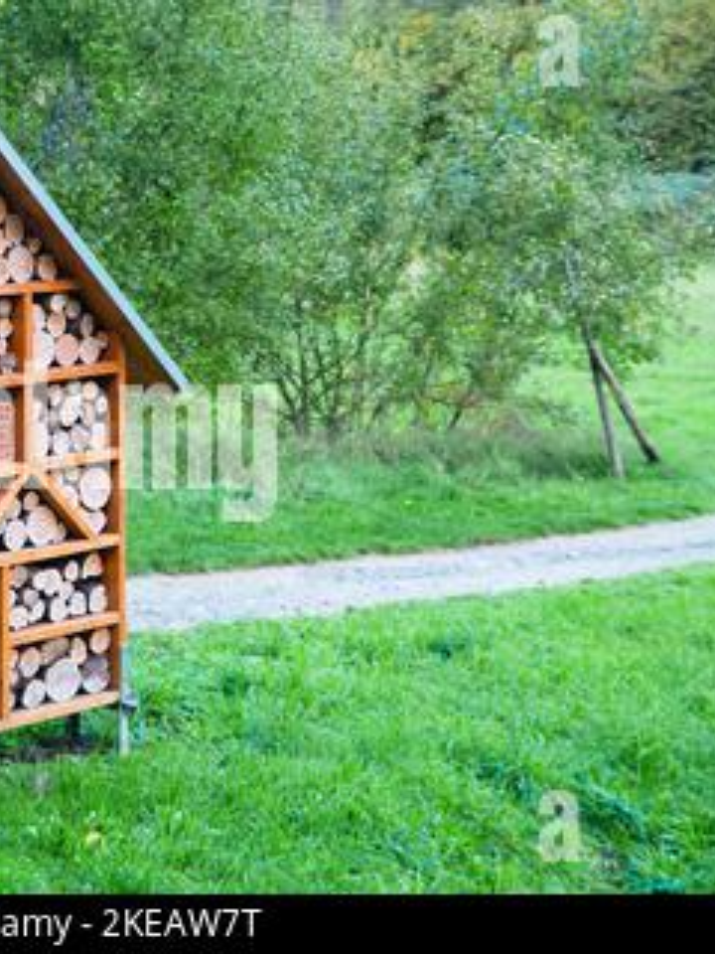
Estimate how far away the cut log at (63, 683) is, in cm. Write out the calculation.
Endpoints: (62, 658), (62, 702)
Actual span: about 22.4 cm
Span in pixels = 702 - 658 = 44 px
Focal length: about 1900 px
Distance from the camera = focal length * actual span / span in pixels = 1900 * 22.4 / 44 = 967.3 cm
